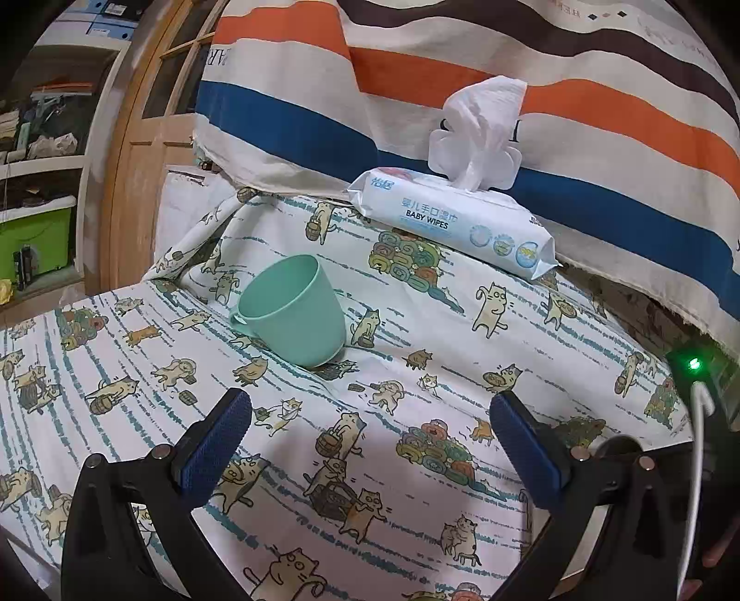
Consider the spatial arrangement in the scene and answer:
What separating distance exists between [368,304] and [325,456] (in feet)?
0.56

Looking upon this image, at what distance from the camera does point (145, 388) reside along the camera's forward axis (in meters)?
0.17

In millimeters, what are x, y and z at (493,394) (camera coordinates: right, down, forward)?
(142, 97, 291)

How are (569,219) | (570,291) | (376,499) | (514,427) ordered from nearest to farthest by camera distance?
(514,427) < (376,499) < (569,219) < (570,291)

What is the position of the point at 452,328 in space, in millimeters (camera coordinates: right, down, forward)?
(83, 19, 274)

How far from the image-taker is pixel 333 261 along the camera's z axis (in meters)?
0.31

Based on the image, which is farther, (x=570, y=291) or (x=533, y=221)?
(x=570, y=291)

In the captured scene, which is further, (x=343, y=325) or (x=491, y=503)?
(x=343, y=325)

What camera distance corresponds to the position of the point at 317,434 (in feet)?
0.66

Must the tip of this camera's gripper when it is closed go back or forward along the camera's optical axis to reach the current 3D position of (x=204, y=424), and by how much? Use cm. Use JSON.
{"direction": "back", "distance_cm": 5.3}

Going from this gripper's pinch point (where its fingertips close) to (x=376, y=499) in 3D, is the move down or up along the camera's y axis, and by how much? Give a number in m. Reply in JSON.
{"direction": "down", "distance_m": 0.097}

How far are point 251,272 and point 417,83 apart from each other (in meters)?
0.31

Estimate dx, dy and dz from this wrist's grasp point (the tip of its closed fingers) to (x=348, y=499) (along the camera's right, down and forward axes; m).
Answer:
(-0.013, 0.092, 0.027)

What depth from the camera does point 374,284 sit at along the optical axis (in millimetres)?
303

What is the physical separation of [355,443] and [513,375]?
0.17 meters

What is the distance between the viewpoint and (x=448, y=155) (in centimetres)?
27.5

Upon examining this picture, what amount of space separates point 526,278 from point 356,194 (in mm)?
191

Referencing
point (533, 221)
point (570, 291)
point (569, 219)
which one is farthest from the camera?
point (570, 291)

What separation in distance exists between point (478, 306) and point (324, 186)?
0.22m

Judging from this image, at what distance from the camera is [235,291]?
0.35 metres

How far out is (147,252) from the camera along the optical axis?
70.8 centimetres

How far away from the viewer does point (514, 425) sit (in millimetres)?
87

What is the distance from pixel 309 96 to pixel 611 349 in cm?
43.6

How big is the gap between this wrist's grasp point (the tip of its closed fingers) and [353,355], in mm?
192

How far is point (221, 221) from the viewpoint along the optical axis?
0.974 feet

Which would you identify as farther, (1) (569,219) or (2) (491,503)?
(1) (569,219)

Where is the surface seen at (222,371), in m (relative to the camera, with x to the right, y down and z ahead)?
(-0.131, 0.057, 0.227)
